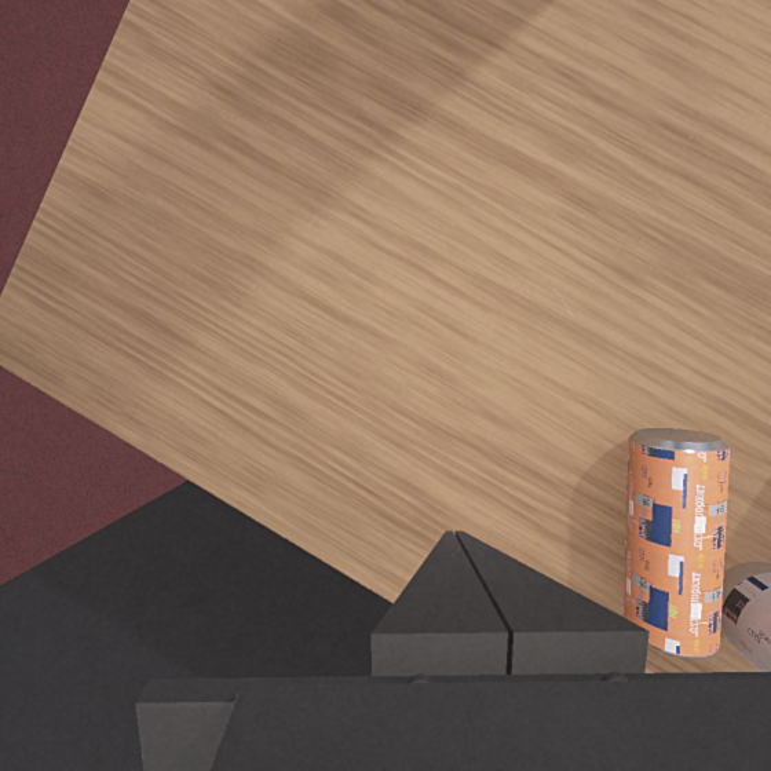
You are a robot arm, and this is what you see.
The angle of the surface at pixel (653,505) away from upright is 38 deg.
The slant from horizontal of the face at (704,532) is 7 deg.
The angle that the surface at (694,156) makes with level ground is 0 deg.
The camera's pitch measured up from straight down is 7 deg.
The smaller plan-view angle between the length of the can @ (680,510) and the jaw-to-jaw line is 89 deg.
